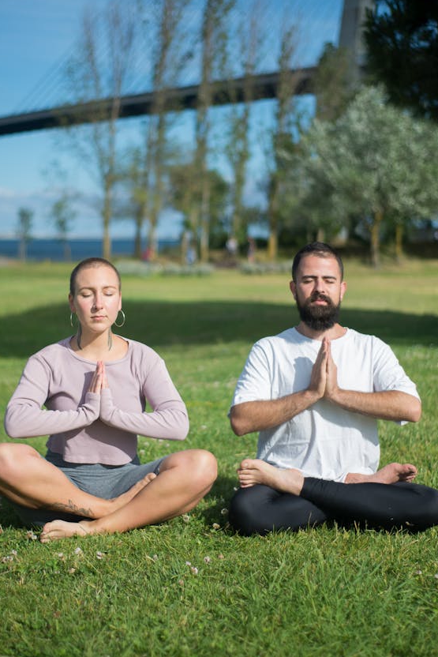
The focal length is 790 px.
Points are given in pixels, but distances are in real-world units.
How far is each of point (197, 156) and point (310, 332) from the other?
40.6 m

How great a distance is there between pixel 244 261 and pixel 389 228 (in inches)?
330

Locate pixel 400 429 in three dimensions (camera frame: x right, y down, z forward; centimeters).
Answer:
(146, 82, 650)

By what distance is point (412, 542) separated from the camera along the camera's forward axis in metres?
3.95

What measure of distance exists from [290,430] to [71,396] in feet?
3.78

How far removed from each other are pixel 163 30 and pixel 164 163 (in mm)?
6905

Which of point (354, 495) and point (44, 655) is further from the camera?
point (354, 495)

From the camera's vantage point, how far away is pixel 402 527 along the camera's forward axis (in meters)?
4.09

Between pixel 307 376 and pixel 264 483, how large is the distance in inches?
23.1

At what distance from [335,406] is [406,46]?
929 centimetres

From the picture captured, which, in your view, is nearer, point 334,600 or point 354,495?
point 334,600

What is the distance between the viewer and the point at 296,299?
165 inches

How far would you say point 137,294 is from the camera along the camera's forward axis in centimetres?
2507

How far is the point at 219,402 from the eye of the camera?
818 centimetres

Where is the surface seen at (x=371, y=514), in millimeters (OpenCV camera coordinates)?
(757, 922, 4029)

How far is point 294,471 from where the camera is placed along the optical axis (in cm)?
411

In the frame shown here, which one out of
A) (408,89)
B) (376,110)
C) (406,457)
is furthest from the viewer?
(376,110)

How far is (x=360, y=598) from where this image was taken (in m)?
3.32

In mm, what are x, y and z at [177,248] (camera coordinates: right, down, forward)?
(-2616, -5110, 50438)

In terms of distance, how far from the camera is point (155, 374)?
4198 millimetres

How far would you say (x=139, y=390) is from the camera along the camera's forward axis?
4.24m

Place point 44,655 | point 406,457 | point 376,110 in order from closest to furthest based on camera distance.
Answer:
point 44,655, point 406,457, point 376,110

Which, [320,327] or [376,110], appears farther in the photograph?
[376,110]
